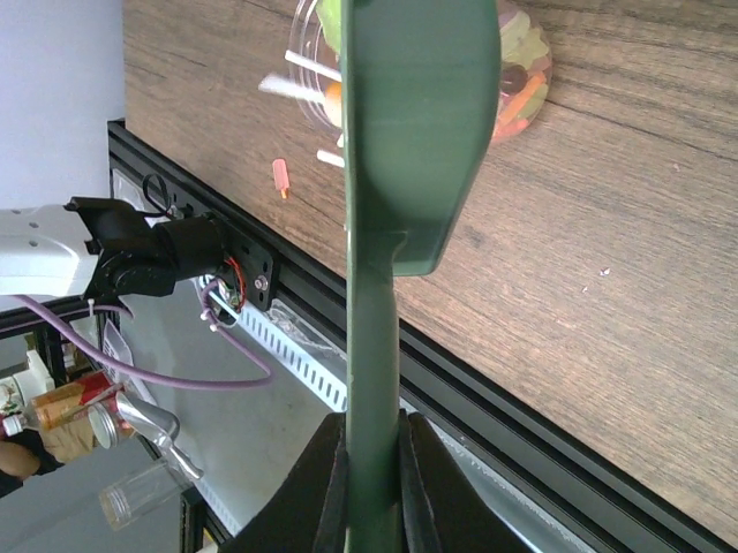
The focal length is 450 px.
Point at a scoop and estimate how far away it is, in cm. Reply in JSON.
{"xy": [152, 421], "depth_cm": 68.8}
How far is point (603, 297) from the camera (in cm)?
25.0
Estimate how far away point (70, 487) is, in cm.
281.0
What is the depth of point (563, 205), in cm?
25.3
